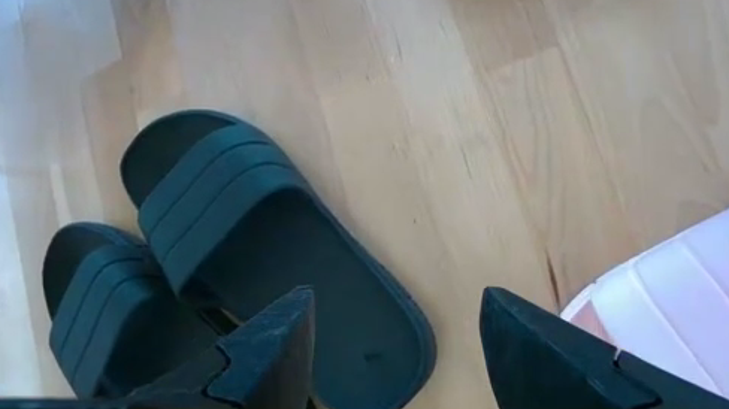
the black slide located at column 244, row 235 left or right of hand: left
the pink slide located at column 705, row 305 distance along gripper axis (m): 0.075
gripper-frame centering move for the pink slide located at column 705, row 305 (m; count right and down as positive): (+0.135, +0.040)
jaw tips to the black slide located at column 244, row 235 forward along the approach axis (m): 0.147
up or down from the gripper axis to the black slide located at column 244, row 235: down
